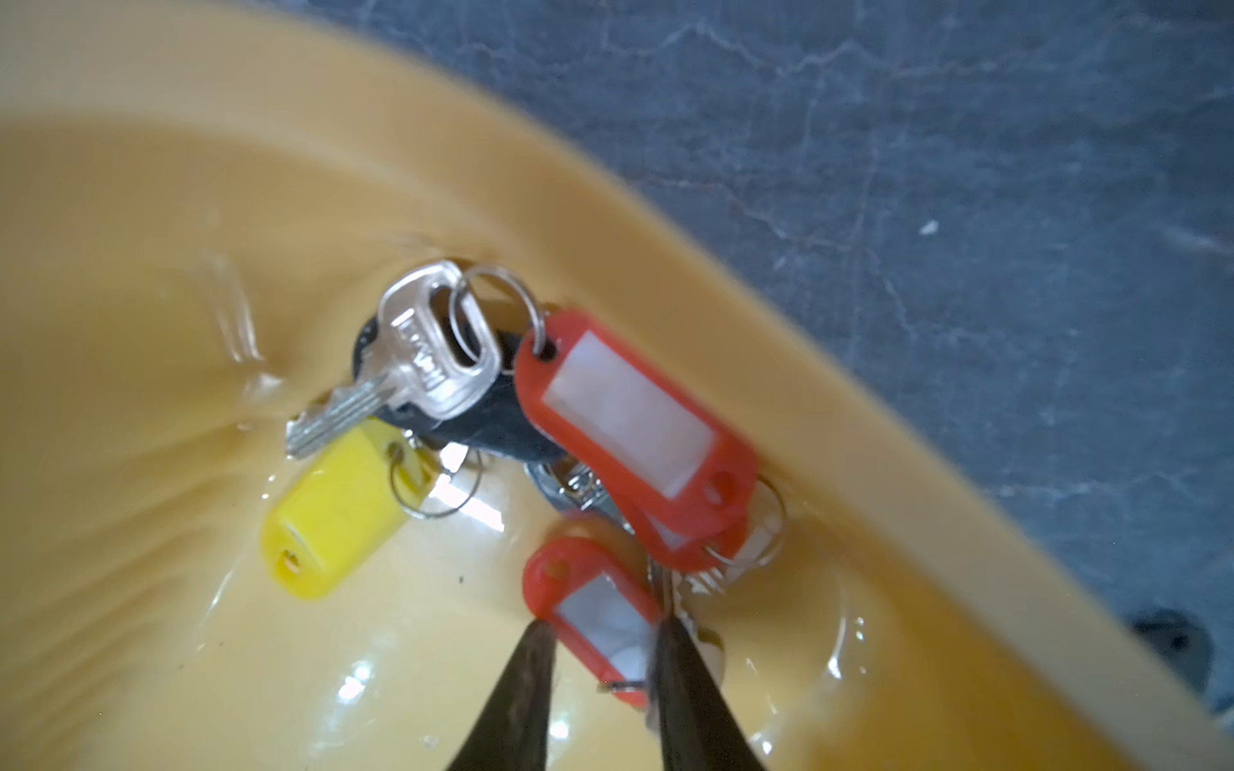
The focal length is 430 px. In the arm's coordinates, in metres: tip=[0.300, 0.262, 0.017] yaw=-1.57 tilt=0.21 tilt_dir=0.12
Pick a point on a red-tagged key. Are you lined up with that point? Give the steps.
Red-tagged key: at (580, 590)
Where the gripper would land: (606, 629)
Gap right in the image ~ -0.006 m
Gap up in the image ~ 0.009 m
Image right, in the arm's axes = (cos(yaw), sin(yaw)) = (cos(-1.57), sin(-1.57)) = (0.001, -1.000)
Image up, in the arm's axes = (-sin(yaw), cos(yaw)) = (1.000, 0.001)
Move = gap right * image right + gap up * image up = -0.006 * (0.001, -1.000) + 0.009 * (1.000, 0.001) = (0.009, 0.006) m
Target = tip + move = (0.300, 0.262) + (0.009, 0.006) = (0.309, 0.268) m
Length of the move = sqrt(0.009**2 + 0.006**2) = 0.011 m
Lined up (within 0.02 m)? 0.011 < 0.02, so yes
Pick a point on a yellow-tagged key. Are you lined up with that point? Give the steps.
Yellow-tagged key: at (336, 515)
Where the gripper would land: (606, 629)
Gap right in the image ~ -0.057 m
Gap up in the image ~ 0.025 m
Image right, in the arm's axes = (cos(yaw), sin(yaw)) = (cos(-1.57), sin(-1.57)) = (0.001, -1.000)
Image up, in the arm's axes = (-sin(yaw), cos(yaw)) = (1.000, 0.001)
Move = gap right * image right + gap up * image up = -0.057 * (0.001, -1.000) + 0.025 * (1.000, 0.001) = (0.025, 0.057) m
Target = tip + move = (0.300, 0.262) + (0.025, 0.057) = (0.325, 0.319) m
Length of the move = sqrt(0.025**2 + 0.057**2) = 0.062 m
Lined up (within 0.02 m)? 0.062 >= 0.02, so no
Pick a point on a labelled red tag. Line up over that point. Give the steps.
Labelled red tag: at (662, 453)
Where the gripper would land: (606, 629)
Gap right in the image ~ 0.009 m
Gap up in the image ~ 0.042 m
Image right, in the arm's axes = (cos(yaw), sin(yaw)) = (cos(-1.57), sin(-1.57)) = (0.001, -1.000)
Image up, in the arm's axes = (-sin(yaw), cos(yaw)) = (1.000, 0.001)
Move = gap right * image right + gap up * image up = 0.009 * (0.001, -1.000) + 0.042 * (1.000, 0.001) = (0.042, -0.009) m
Target = tip + move = (0.300, 0.262) + (0.042, -0.009) = (0.342, 0.253) m
Length of the move = sqrt(0.042**2 + (-0.009)**2) = 0.043 m
Lined up before moving (within 0.02 m)? 0.043 >= 0.02, so no
